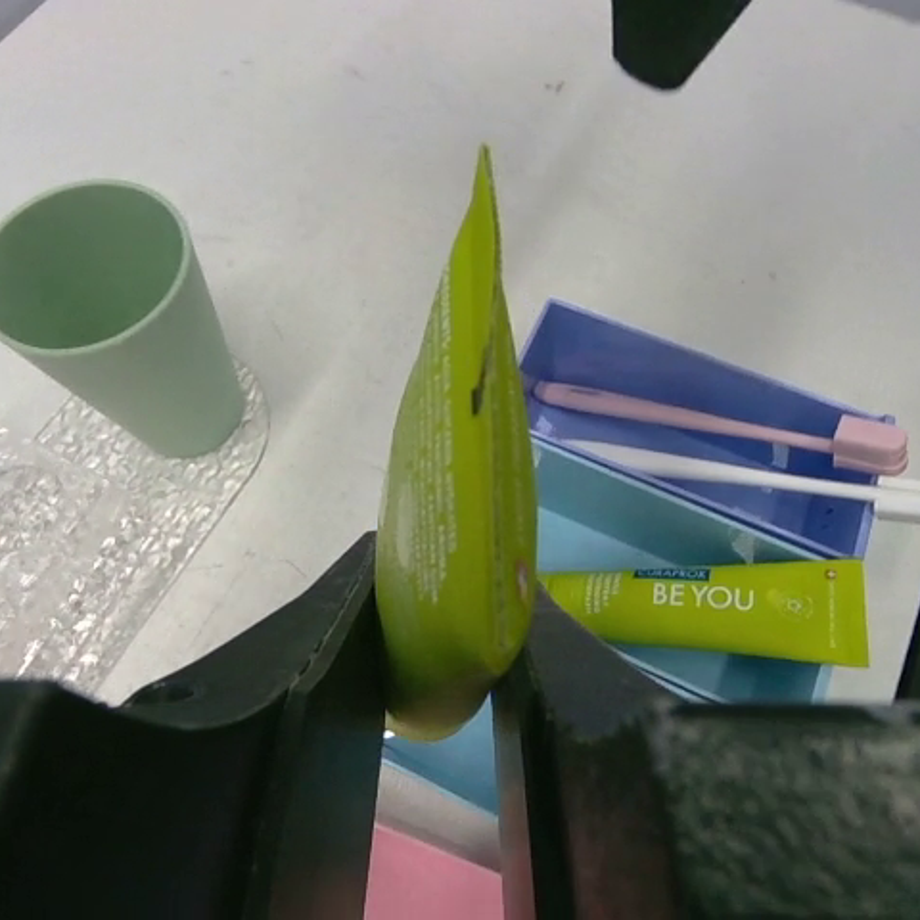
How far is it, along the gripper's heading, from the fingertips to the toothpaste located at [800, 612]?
approximately 2.6 in
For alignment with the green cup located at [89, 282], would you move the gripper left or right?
left
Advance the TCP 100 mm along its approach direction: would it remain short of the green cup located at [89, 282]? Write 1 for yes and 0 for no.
1
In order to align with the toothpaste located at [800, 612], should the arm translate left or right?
right
